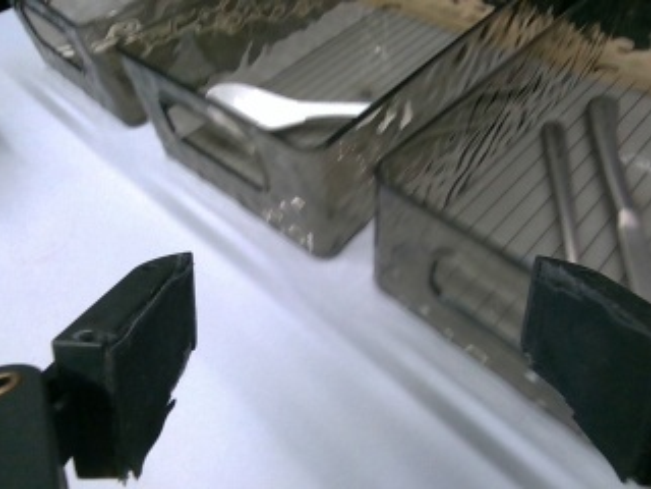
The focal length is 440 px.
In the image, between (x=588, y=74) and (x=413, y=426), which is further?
(x=588, y=74)

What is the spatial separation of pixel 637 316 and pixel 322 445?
14.0cm

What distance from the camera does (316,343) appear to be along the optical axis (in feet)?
0.676

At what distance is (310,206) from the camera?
20.5cm

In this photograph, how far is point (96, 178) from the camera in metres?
0.287

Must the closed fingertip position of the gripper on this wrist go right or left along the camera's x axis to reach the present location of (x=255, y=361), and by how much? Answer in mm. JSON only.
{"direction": "left", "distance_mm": 38}

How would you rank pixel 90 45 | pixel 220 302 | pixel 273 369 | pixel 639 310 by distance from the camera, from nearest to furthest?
1. pixel 639 310
2. pixel 273 369
3. pixel 220 302
4. pixel 90 45

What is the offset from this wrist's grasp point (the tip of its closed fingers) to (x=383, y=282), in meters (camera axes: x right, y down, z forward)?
(0.021, 0.011, 0.099)

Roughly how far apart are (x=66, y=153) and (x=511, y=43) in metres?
0.297

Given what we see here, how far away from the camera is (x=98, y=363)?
0.060 m

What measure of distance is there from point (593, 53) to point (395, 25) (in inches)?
5.80

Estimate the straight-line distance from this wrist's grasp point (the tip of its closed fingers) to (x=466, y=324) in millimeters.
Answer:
92

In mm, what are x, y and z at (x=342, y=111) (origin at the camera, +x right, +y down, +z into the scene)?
(11, -90, 299)

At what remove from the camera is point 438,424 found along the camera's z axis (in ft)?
0.594

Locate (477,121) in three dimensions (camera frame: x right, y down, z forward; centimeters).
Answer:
(7.7, -6.2, 22.6)

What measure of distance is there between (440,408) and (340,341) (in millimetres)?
51

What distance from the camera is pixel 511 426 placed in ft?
0.585

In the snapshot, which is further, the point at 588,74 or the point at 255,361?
the point at 588,74

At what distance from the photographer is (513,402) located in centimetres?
18.4

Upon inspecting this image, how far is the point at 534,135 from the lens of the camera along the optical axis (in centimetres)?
27.8

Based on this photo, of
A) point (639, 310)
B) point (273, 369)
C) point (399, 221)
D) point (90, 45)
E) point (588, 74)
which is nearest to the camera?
point (639, 310)

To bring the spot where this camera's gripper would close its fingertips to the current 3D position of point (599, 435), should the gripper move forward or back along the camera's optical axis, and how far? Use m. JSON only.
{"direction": "back", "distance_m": 0.038}

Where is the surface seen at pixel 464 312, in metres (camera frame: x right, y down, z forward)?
(0.055, 0.027, 0.178)

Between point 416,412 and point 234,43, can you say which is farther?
point 234,43

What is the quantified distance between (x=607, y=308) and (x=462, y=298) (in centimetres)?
10.0

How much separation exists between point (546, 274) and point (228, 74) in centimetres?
28.6

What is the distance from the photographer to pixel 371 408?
0.187m
